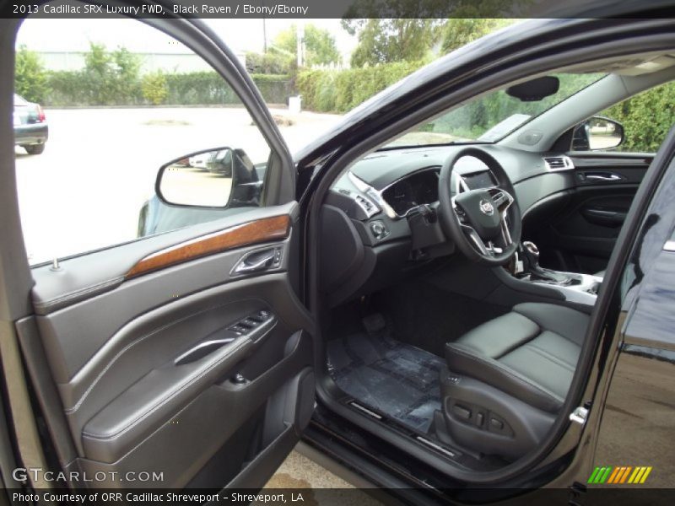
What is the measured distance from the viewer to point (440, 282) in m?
2.71

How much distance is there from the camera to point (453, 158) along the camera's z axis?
214cm

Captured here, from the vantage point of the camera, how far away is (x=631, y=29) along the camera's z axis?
1.07 metres

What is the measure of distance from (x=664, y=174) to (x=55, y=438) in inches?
56.4

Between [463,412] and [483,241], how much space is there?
899mm

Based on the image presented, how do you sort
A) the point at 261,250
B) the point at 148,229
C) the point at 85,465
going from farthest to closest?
the point at 261,250
the point at 148,229
the point at 85,465

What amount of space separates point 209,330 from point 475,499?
37.0 inches

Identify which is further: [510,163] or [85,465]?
[510,163]

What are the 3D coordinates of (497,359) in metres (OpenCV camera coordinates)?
(0.55, 0.37, 1.68)

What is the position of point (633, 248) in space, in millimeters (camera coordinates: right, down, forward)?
(678, -11, 1110)

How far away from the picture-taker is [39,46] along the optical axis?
3.10 ft

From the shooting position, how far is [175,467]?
3.96 feet

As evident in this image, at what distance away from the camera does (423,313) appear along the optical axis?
2.69 meters

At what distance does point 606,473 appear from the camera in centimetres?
117

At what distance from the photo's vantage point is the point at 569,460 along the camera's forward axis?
4.06ft

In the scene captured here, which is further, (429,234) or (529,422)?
(429,234)

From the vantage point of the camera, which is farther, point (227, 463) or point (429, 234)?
point (429, 234)

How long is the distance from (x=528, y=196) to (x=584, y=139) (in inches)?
29.5

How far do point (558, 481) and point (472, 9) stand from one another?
9.82 metres

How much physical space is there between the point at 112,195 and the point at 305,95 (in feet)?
48.1

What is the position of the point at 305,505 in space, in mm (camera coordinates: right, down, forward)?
(-125, 969, 1857)

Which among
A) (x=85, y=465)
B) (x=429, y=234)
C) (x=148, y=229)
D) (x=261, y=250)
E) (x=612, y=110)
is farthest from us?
(x=612, y=110)

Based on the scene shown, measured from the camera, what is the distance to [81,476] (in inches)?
41.1
